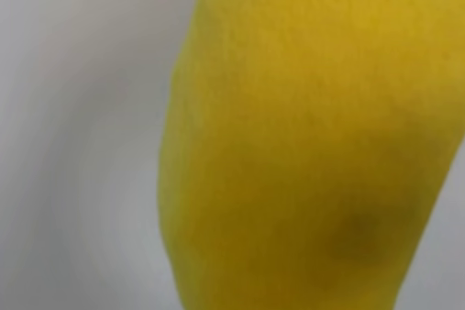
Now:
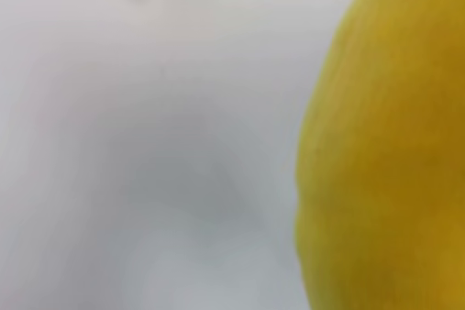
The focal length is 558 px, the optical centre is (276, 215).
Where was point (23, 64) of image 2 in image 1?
out of view
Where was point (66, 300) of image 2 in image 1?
[130, 189]
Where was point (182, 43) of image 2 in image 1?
out of view
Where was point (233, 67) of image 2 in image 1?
out of view
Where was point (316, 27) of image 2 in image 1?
out of view
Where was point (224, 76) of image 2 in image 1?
out of view
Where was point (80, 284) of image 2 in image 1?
[145, 176]
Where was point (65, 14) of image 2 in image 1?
out of view
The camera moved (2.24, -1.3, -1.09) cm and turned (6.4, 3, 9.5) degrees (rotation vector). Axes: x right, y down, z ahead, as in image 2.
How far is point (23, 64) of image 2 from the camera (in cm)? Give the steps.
Same point in image 1: out of view, so can't triangulate
Depth ~ 29.3 cm
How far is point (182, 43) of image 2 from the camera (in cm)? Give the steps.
Same point in image 1: out of view, so can't triangulate
Depth ~ 30.1 cm
